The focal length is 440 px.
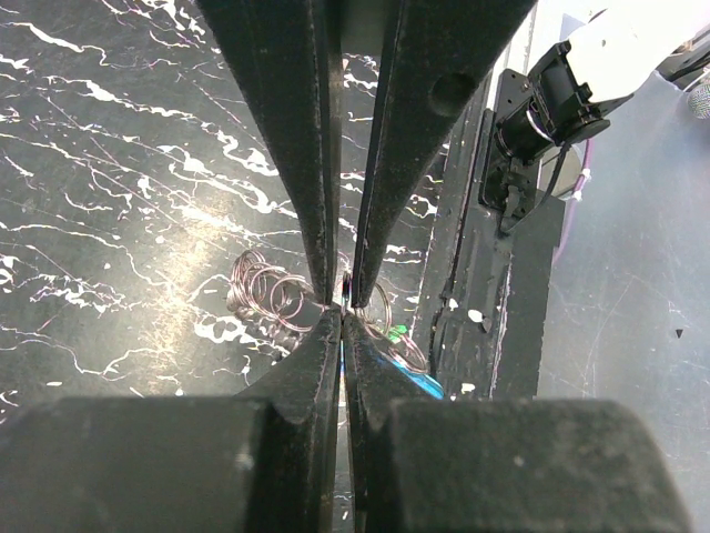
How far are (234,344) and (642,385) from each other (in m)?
0.475

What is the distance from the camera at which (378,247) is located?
0.118 meters

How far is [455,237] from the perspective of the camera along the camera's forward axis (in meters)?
0.493

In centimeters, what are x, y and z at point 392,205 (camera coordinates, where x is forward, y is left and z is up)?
(10.5, -1.1, 1.5)

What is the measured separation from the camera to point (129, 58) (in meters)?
0.424

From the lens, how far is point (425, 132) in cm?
8.8

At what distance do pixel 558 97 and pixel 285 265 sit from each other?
0.308 metres

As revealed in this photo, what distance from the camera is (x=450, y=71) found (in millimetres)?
76

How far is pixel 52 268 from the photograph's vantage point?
363 mm

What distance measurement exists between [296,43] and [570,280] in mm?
525

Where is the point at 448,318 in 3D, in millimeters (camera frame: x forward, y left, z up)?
(463, -108, -51)

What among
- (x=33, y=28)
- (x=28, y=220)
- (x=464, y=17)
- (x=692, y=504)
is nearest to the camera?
(x=464, y=17)

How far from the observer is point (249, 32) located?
0.072 m

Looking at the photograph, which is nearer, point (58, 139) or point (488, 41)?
point (488, 41)

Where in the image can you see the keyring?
(272, 299)

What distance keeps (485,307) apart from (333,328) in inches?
15.21

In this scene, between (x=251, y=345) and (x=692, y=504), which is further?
(x=692, y=504)

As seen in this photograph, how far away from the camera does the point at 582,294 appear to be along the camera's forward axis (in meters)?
0.517
